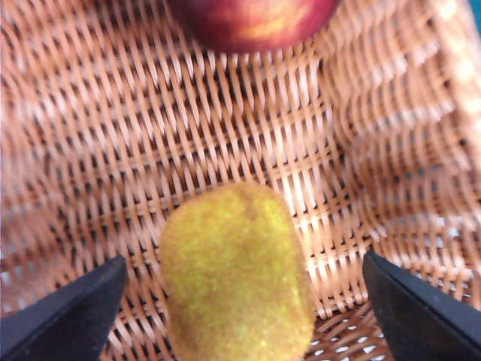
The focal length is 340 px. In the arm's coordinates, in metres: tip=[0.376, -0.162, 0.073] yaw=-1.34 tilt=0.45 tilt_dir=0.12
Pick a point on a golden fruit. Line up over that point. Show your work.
Golden fruit: pixel (237, 274)
Where the gripper would land: (249, 263)
Gap right in the picture ≈ -0.005 m
Gap up in the picture ≈ -0.002 m
Picture right, in the arm's axes = (cos(yaw), sin(yaw)) = (cos(-1.34), sin(-1.34)) = (0.229, -0.973)
Picture up, in the arm's axes = (-sin(yaw), cos(yaw)) = (0.973, 0.229)
Move = gap right · picture right + gap up · picture up = -0.005 · (0.229, -0.973) + (-0.002) · (0.973, 0.229) = (-0.003, 0.004) m
Goal = tip + move = (0.376, -0.162) + (-0.003, 0.004) = (0.373, -0.158) m
Distance to move = √((-0.003)² + 0.004²) = 0.005 m
Already lined up (within 0.02 m)? 0.005 < 0.02, so yes
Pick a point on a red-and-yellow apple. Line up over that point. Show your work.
Red-and-yellow apple: pixel (252, 19)
Where the gripper would land: (249, 263)
Gap right in the picture ≈ 0.001 m
Gap up in the picture ≈ 0.085 m
Picture right, in the arm's axes = (cos(yaw), sin(yaw)) = (cos(-1.34), sin(-1.34)) = (0.229, -0.973)
Picture up, in the arm's axes = (-sin(yaw), cos(yaw)) = (0.973, 0.229)
Move = gap right · picture right + gap up · picture up = 0.001 · (0.229, -0.973) + 0.085 · (0.973, 0.229) = (0.083, 0.018) m
Goal = tip + move = (0.376, -0.162) + (0.083, 0.018) = (0.459, -0.144) m
Distance to move = √(0.083² + 0.018²) = 0.085 m
Already lined up (within 0.02 m)? 0.085 ≥ 0.02, so no
